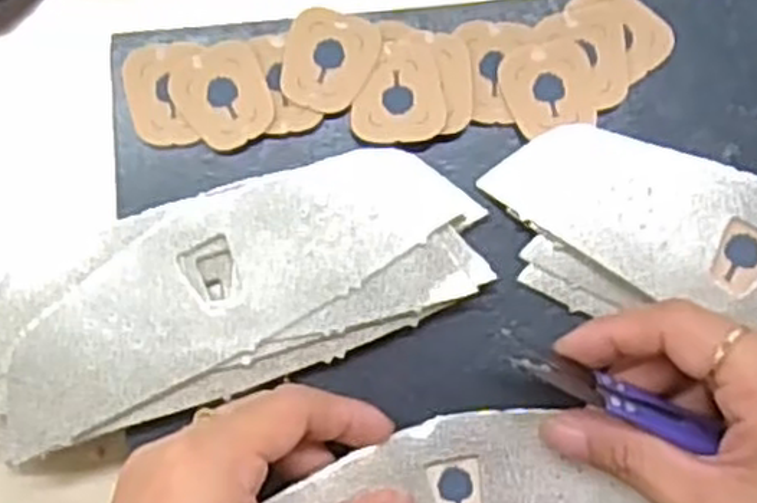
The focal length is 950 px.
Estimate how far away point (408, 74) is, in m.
0.34
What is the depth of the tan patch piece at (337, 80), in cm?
34.9
